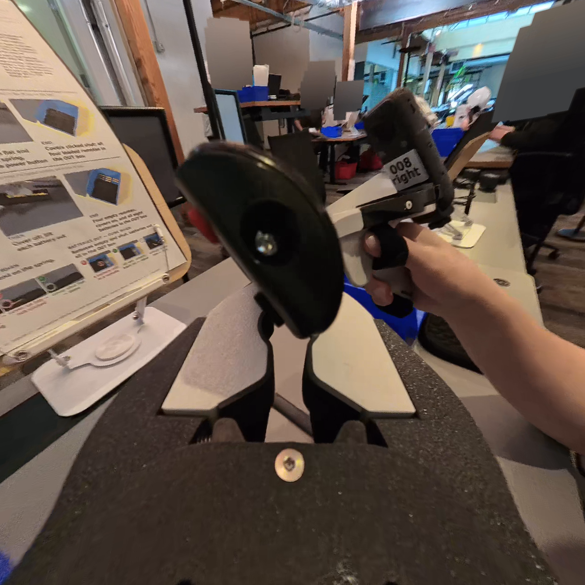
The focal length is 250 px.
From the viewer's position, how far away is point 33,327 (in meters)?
0.304

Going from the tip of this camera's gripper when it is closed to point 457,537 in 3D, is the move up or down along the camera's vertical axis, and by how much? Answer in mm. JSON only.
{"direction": "down", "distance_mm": 49}

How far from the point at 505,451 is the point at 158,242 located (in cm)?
57.9

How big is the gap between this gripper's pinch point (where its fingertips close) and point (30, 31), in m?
0.560

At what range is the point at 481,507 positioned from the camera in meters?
0.047

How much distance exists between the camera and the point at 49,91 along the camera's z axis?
33.6 centimetres

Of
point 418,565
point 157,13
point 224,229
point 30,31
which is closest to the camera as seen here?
point 418,565

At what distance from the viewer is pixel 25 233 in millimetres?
304

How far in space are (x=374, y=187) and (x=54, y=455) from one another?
38.21 inches

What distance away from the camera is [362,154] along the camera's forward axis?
497.0 cm

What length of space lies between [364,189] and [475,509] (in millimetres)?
949

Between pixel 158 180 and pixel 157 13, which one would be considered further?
pixel 157 13

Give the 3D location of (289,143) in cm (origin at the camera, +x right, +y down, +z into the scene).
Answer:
(-1.5, -84.1, 138.7)

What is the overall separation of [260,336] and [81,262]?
38.7 centimetres

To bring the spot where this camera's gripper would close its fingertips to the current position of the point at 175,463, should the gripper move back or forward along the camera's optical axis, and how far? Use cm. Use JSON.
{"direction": "back", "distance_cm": 9.5}

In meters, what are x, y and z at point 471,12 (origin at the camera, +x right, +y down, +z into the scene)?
(3.221, -5.039, 4.424)

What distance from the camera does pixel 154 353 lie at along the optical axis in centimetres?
45.9

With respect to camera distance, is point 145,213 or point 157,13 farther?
point 157,13

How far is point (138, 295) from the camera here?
38.0 cm

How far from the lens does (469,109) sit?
2698mm

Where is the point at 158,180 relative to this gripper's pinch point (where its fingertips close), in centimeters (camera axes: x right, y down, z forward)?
(-48.2, -39.4, 73.8)

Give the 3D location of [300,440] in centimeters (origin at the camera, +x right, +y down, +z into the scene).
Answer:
(1.1, 19.7, 32.7)

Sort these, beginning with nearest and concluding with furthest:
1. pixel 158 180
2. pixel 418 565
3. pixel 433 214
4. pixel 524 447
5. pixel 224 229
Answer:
1. pixel 418 565
2. pixel 224 229
3. pixel 433 214
4. pixel 524 447
5. pixel 158 180

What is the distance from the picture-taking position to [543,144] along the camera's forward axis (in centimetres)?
140.4

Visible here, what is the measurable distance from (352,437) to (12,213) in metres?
0.445

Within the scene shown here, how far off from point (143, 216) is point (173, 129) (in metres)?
2.861

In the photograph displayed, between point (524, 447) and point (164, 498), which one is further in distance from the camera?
point (524, 447)
